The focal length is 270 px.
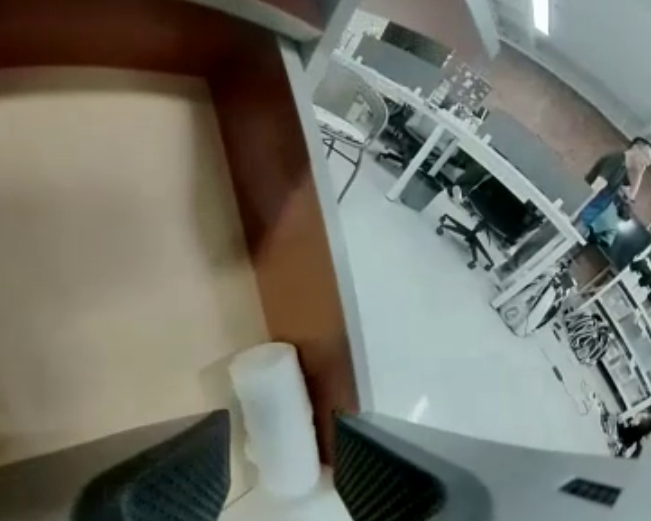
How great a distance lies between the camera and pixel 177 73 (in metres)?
0.112

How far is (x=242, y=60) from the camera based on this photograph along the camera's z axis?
111 mm

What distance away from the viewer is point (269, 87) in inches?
4.16

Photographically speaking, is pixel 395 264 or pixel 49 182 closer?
pixel 49 182

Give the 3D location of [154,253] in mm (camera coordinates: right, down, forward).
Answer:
(-70, -4, 98)

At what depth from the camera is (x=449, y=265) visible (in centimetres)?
188.7

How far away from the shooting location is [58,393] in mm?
61

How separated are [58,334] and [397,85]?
2315 millimetres

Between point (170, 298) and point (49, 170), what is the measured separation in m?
0.071

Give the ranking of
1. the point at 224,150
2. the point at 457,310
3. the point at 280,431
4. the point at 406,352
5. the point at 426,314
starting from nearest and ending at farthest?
the point at 280,431 → the point at 224,150 → the point at 406,352 → the point at 426,314 → the point at 457,310

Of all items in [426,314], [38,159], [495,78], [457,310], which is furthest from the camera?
[495,78]

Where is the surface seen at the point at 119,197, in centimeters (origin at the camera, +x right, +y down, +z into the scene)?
(-8.1, -2.7, 8.9)

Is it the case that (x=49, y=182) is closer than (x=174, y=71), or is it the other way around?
(x=49, y=182)

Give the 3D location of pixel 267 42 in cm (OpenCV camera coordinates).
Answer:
(-2.2, -9.6, 10.0)

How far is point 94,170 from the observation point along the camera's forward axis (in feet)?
0.267

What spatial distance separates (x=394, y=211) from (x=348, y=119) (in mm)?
817

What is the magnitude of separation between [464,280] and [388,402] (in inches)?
50.90

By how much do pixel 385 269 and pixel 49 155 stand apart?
4.625 ft

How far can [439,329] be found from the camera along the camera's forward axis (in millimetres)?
1304

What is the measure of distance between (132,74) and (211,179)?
0.065 meters

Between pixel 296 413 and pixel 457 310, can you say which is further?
pixel 457 310

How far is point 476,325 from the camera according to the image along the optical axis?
153.0 cm

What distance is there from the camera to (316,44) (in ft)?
0.340
